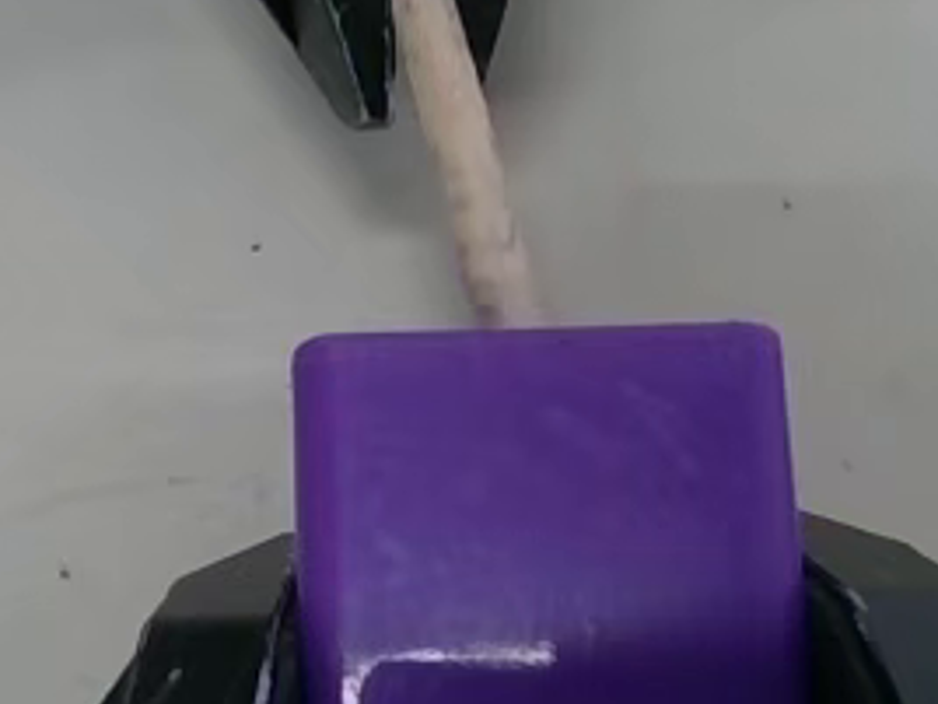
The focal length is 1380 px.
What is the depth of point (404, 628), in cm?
7.8
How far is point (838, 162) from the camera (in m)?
0.117
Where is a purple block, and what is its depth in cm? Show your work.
Pixel: (551, 558)
Opposite edges: (298, 589), (799, 574)
Size in pixels = sqrt((799 - 298)**2 + (589 - 574)**2) = 501 px
Physical size ~ 2.9 cm
Depth = focal length * physical size / size in pixels = 1380 * 2.9 / 501 = 8.0 cm
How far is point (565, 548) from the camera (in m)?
0.078
